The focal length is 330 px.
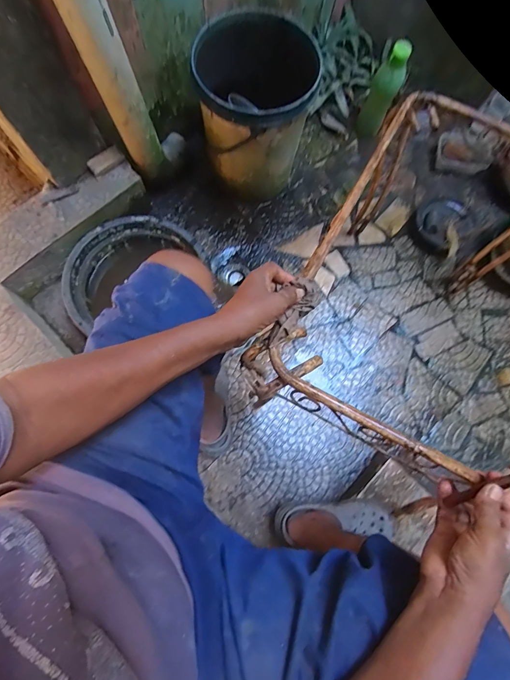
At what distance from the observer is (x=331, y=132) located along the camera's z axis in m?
1.153

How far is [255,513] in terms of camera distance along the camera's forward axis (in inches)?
33.30

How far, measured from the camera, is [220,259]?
1.045 m

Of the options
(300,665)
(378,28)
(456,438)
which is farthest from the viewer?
(378,28)

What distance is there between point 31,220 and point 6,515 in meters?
0.873

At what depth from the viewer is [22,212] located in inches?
34.55

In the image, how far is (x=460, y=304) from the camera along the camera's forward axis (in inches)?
40.31

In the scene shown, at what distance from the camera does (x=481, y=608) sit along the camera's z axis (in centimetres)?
31.5

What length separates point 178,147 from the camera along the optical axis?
1.003m

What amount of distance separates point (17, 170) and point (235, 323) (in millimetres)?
999

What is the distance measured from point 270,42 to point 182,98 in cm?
29.0

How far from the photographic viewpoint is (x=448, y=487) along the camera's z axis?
1.407 feet

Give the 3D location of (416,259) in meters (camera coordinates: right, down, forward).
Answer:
(0.509, -0.255, 1.054)

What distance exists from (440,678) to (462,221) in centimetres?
110.9

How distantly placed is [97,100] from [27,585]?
96.5 centimetres

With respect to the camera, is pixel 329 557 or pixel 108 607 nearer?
pixel 108 607

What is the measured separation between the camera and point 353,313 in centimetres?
102.1

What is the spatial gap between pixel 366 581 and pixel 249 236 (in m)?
0.927

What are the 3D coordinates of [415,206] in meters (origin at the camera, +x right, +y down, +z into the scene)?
(0.531, -0.441, 1.107)

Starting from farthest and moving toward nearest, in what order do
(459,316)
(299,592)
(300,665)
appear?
(459,316)
(299,592)
(300,665)

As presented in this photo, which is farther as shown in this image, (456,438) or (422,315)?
(422,315)

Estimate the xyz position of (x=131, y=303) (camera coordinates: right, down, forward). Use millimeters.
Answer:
(-172, -50, 463)

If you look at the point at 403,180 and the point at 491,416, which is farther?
the point at 403,180
